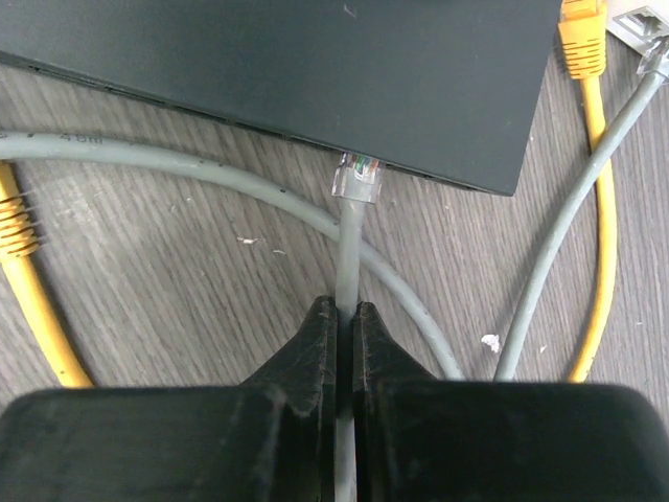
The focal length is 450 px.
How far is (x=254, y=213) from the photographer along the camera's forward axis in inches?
5.47

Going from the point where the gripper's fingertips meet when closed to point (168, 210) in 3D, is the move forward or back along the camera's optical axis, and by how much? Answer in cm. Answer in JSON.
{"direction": "back", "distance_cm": 1.8}

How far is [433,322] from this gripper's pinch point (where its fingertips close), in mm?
35

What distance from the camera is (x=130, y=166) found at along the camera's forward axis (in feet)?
0.413

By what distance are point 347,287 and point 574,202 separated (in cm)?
10.4

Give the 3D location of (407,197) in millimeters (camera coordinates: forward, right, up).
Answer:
(153, 25, 18)

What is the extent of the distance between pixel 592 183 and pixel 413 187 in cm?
7.5

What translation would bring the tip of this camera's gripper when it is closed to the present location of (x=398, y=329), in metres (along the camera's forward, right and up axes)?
(0.014, 0.019, -0.009)

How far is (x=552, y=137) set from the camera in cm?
16.6

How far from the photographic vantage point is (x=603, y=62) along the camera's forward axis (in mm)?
153

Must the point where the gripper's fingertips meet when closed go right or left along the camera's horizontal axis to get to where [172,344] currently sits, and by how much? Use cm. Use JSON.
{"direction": "left", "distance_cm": 5.3}

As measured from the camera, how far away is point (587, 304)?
0.189 meters

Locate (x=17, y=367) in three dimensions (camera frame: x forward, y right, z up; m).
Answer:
(0.128, -0.088, -0.032)

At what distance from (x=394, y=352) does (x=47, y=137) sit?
3.82 inches

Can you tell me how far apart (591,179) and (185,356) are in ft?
0.524

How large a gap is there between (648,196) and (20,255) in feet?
0.745

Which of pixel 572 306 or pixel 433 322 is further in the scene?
pixel 572 306

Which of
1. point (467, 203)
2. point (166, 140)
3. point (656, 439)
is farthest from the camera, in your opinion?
point (467, 203)

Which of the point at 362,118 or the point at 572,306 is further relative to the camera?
the point at 572,306

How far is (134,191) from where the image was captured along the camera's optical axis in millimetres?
127

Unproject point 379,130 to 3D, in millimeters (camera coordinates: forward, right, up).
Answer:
(111, 11, 30)

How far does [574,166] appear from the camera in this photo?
0.172 meters

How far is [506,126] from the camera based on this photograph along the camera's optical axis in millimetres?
121

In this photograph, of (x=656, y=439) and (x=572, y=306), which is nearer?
(x=656, y=439)

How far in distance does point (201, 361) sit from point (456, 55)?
0.115 m

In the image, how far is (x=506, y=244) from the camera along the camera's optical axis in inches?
6.67

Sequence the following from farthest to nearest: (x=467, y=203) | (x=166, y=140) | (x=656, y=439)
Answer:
(x=467, y=203)
(x=166, y=140)
(x=656, y=439)
